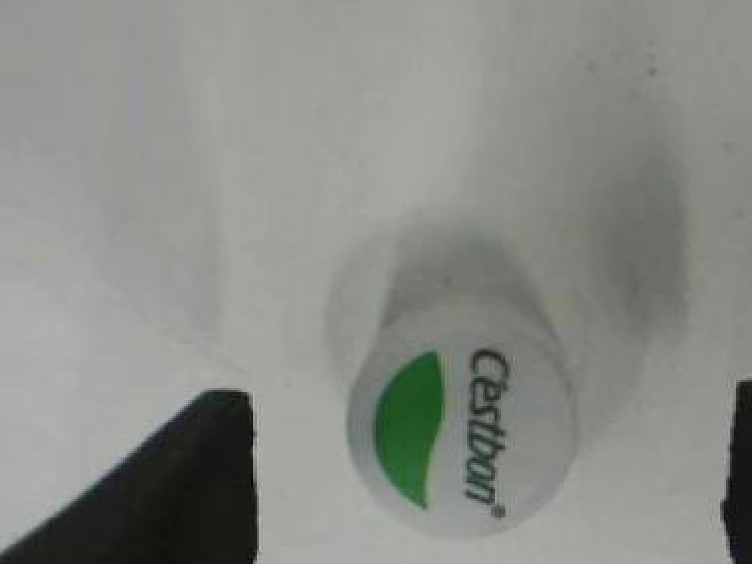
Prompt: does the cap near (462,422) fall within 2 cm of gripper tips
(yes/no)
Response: Yes.

